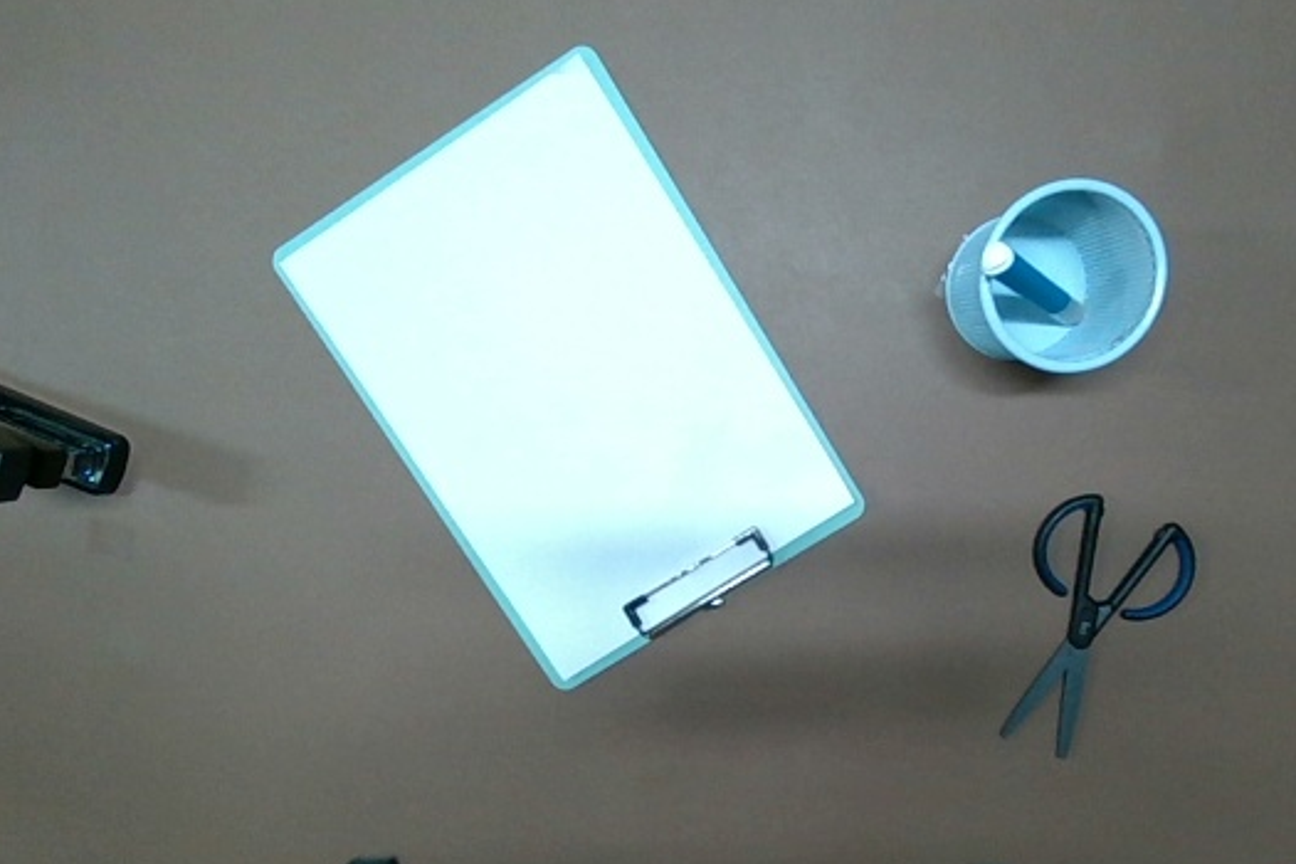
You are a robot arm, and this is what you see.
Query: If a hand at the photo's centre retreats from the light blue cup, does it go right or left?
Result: left
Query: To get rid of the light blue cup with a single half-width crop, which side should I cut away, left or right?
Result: right
